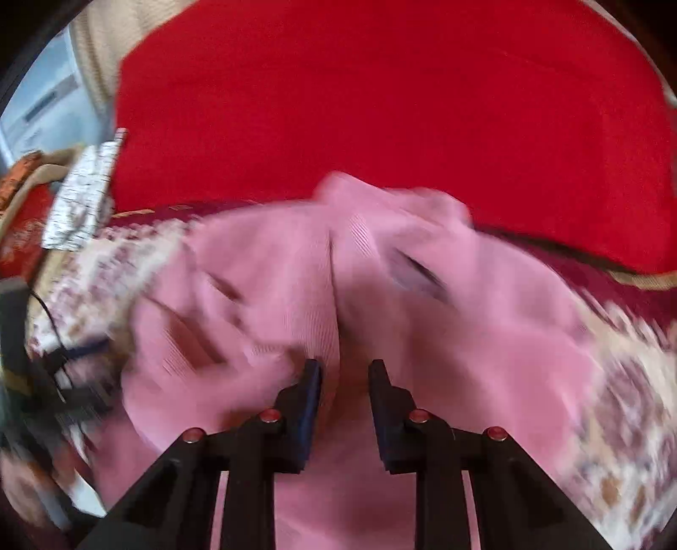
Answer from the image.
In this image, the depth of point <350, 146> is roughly 305 mm.
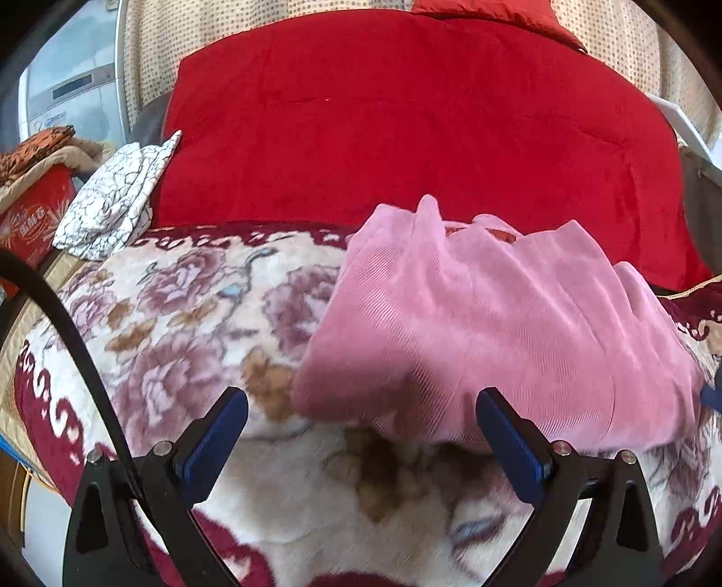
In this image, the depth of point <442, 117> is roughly 389 mm.
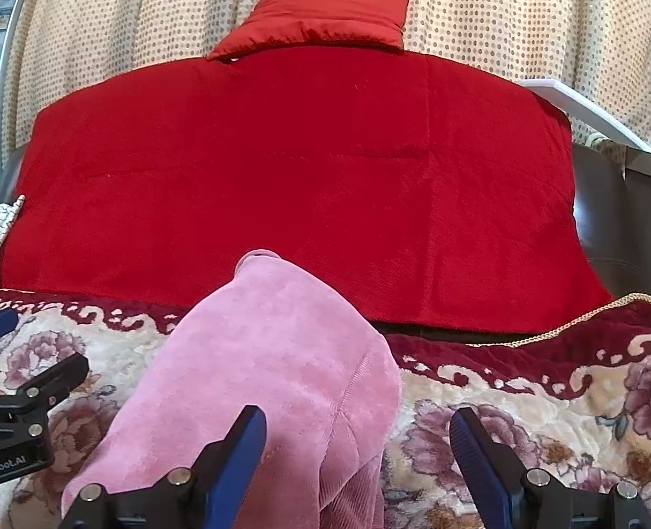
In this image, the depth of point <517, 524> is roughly 50 mm.
